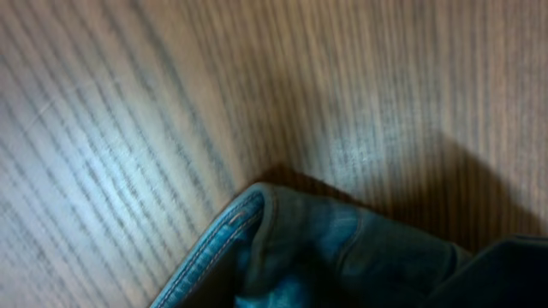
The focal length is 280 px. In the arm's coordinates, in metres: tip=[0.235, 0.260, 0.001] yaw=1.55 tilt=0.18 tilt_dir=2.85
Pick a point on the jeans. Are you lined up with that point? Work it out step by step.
Jeans: at (295, 249)
Spot straight below the gripper: (272, 253)
Error right in the image ≈ 0.008 m
Error up in the image ≈ 0.003 m
Image right, in the arm's axes = (cos(yaw), sin(yaw)) = (cos(1.55), sin(1.55)) = (0.021, 1.000)
Image up, in the arm's axes = (-sin(yaw), cos(yaw)) = (-1.000, 0.021)
Move = error right × image right + error up × image up = 0.008 × (0.021, 1.000) + 0.003 × (-1.000, 0.021) = (-0.003, 0.008) m
Target = tip + move = (0.235, 0.260) + (-0.003, 0.008) = (0.232, 0.268) m
Length of the move = √((-0.003)² + 0.008²) = 0.009 m
Lined up (within 0.02 m)? 0.009 < 0.02, so yes
